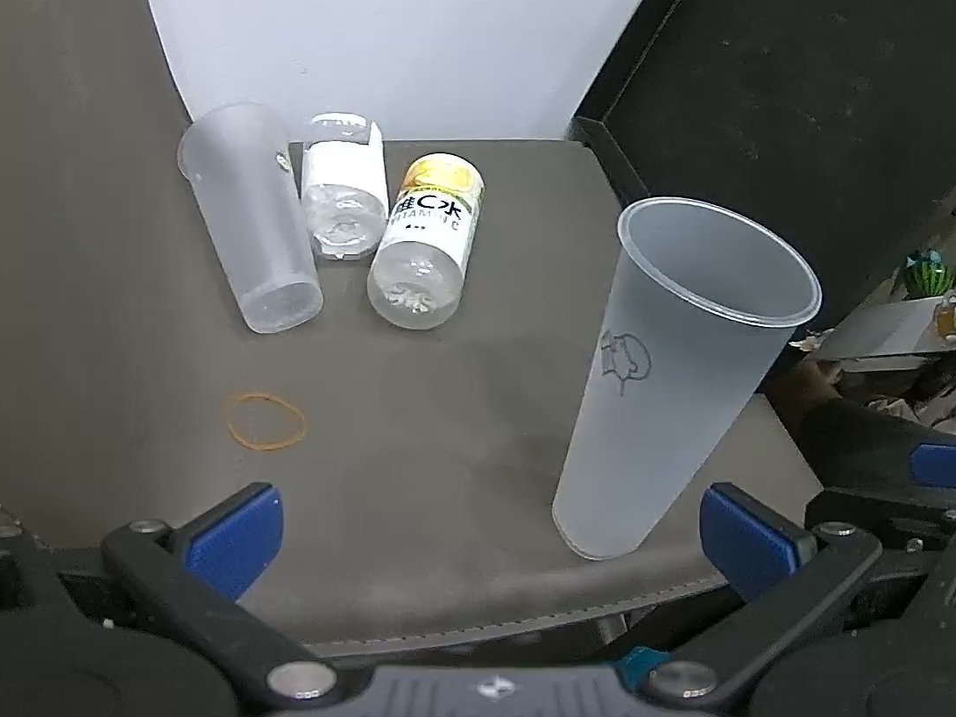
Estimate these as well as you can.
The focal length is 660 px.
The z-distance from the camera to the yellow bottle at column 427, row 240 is 16.0 inches.
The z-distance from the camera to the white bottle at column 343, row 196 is 16.7 inches.
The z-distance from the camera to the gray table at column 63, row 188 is 9.6 inches.
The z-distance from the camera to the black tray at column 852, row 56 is 15.7 inches.
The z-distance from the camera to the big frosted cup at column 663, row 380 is 9.7 inches.
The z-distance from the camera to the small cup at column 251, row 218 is 15.3 inches.
